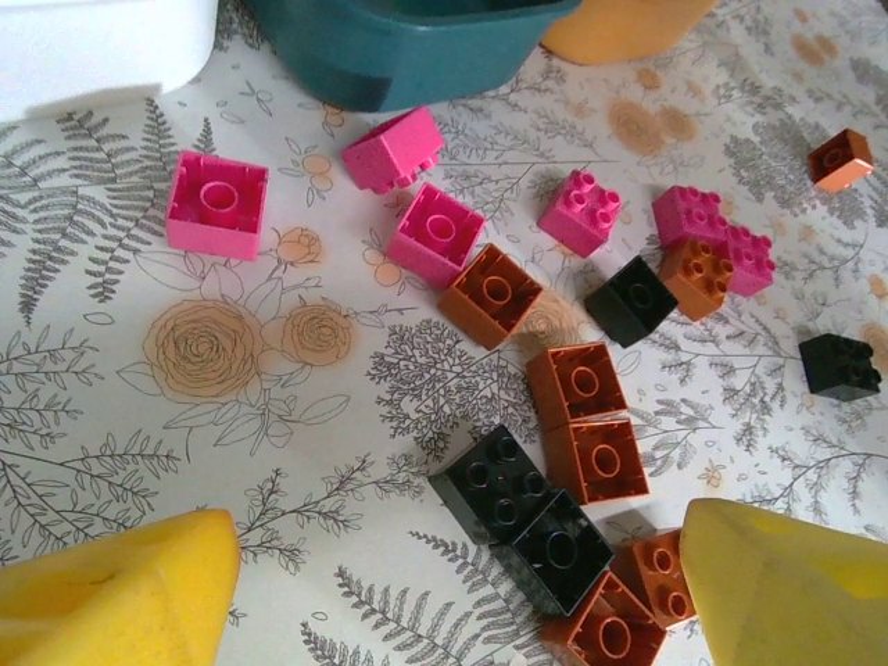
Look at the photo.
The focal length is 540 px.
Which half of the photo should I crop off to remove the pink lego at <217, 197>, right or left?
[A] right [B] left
[B]

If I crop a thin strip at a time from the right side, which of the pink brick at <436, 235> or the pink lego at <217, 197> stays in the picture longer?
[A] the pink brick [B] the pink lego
[B]

